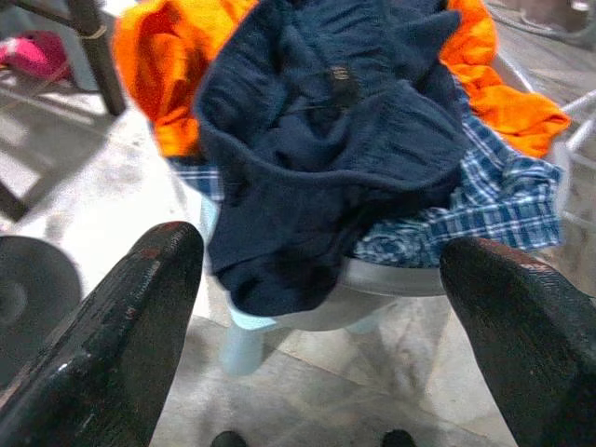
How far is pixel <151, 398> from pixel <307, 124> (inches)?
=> 7.0
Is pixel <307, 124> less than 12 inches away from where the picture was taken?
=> yes
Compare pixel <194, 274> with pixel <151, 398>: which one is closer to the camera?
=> pixel <151, 398>
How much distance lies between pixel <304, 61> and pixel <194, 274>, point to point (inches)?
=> 7.1
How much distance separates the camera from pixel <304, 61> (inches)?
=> 9.2
